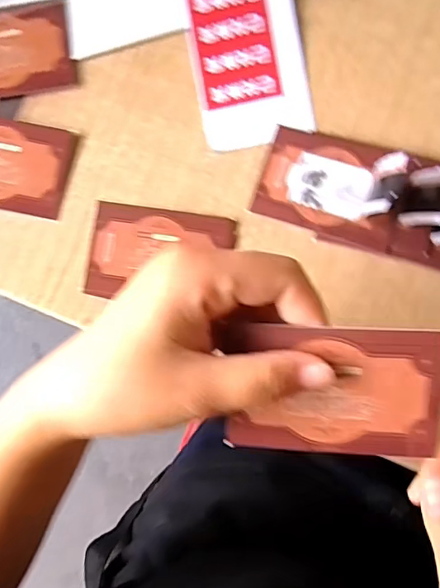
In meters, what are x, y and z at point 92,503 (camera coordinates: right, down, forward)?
(-0.258, 0.423, 1.023)

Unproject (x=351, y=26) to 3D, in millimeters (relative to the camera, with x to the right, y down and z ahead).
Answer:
(77, -156, 303)

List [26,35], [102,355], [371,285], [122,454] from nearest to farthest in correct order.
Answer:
[102,355]
[371,285]
[26,35]
[122,454]

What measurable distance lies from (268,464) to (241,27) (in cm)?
31.1

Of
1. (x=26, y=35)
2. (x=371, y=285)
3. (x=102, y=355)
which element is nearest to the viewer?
(x=102, y=355)

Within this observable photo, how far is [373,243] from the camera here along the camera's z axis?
0.288 m

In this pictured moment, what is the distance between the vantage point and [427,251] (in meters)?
0.282

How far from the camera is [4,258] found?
31.9cm

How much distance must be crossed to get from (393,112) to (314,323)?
17.4 cm

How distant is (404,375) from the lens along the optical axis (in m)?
0.183

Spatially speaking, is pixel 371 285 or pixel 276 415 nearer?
pixel 276 415

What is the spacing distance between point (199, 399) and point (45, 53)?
0.251 m

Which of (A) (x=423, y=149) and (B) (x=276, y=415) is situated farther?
(A) (x=423, y=149)

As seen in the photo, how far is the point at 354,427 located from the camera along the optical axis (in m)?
0.195

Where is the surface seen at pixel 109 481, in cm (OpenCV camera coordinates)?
(-22.7, 38.4, 103.9)

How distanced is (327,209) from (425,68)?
10.1 cm

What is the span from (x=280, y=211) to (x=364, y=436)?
14.9cm

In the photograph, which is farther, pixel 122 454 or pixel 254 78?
pixel 122 454

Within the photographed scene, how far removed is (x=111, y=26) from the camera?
0.321m

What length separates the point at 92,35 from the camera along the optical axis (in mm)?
322

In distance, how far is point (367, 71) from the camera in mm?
301

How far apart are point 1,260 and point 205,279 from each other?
0.192 metres

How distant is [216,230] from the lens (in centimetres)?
30.3
